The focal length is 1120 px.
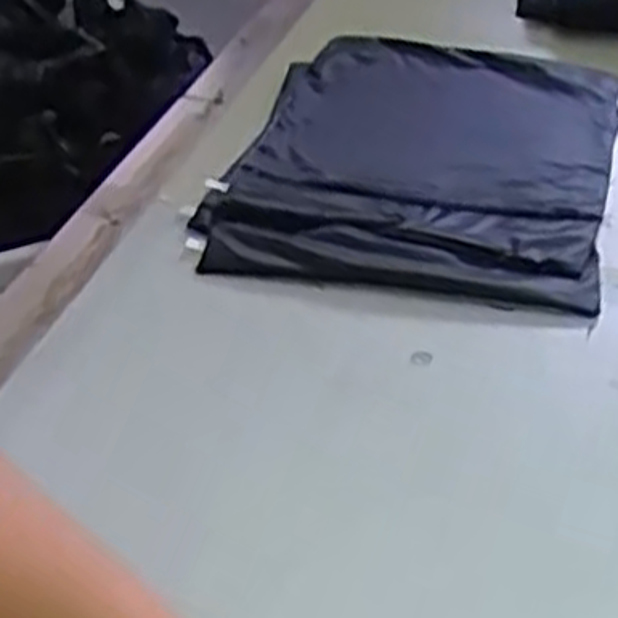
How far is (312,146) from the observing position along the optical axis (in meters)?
0.913

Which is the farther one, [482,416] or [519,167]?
[519,167]

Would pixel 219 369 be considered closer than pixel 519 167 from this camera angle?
Yes

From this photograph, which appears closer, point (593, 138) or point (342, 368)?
point (342, 368)

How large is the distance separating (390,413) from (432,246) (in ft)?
0.515

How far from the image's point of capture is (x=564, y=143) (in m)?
0.886

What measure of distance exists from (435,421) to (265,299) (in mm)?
148

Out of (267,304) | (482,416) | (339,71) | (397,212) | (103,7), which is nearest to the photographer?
(482,416)

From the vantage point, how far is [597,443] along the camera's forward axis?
651 mm

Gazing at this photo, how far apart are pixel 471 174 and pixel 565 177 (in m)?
0.076

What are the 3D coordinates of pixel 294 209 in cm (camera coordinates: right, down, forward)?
(-1.0, -7.3, 82.4)

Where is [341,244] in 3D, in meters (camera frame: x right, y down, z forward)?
(0.023, -0.045, 0.793)

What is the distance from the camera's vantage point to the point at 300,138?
0.923m

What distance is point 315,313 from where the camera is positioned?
74.0cm

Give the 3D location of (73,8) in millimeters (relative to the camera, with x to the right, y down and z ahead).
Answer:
(-422, -539, 2072)

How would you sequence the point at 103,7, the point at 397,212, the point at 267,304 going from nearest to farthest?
1. the point at 267,304
2. the point at 397,212
3. the point at 103,7

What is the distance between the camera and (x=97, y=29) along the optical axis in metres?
2.015

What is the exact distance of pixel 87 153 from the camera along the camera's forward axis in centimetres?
166.7

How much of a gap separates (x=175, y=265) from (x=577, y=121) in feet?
1.179

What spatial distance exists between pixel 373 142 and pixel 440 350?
0.275 m

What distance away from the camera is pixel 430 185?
0.873 metres

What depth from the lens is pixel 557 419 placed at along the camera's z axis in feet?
2.195

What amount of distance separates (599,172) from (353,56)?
25.9cm
